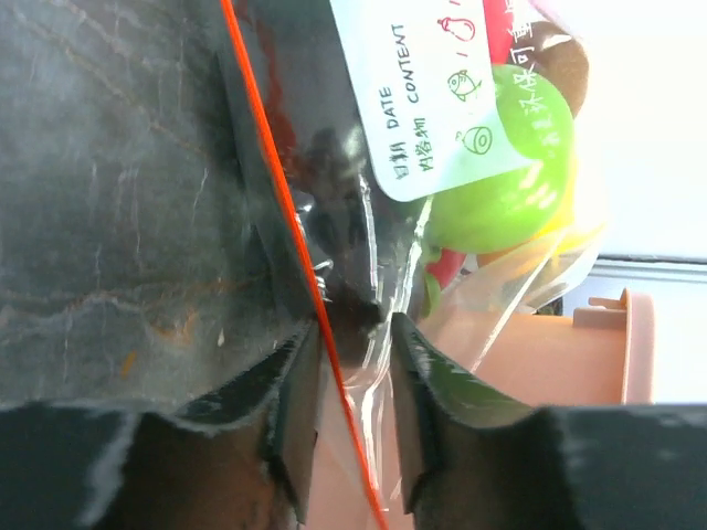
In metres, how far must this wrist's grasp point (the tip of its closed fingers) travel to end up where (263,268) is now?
0.056

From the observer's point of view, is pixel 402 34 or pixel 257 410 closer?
pixel 257 410

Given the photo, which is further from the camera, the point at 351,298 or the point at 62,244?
the point at 351,298

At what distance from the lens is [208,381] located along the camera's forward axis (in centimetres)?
16.2

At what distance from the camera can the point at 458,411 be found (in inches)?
2.75

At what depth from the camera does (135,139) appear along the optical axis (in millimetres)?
131

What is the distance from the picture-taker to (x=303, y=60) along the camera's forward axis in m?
0.125

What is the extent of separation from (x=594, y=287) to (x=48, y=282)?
0.966 metres

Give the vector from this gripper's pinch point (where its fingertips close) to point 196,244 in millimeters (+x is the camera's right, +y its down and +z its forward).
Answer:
(-56, -26, 4)

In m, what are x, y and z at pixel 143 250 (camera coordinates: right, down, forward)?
(-0.069, -0.005, 0.135)

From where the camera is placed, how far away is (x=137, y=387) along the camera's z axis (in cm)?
13.6

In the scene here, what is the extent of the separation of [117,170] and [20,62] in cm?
3.3

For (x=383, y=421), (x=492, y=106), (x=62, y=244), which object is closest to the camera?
(x=62, y=244)

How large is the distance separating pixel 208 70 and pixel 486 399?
143 mm

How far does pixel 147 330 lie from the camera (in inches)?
5.44

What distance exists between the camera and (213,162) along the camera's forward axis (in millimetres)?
158

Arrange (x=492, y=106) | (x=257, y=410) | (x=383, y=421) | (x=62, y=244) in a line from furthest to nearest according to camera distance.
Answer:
(x=383, y=421) → (x=492, y=106) → (x=62, y=244) → (x=257, y=410)

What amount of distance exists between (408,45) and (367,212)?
0.050 metres

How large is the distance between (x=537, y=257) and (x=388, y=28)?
0.097m

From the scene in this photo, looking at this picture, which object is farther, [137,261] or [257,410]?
[137,261]

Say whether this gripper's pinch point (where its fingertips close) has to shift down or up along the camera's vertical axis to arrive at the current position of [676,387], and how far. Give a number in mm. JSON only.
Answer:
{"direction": "down", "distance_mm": 208}

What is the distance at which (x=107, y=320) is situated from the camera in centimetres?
12.7

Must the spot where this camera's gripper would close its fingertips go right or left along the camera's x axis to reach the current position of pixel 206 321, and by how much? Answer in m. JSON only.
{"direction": "left", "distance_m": 0.055}

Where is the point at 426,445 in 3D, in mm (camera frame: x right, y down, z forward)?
(10, 26, 62)

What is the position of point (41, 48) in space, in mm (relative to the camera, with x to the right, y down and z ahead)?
(-81, -55, 108)

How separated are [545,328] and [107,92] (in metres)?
0.176

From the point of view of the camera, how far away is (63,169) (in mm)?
114
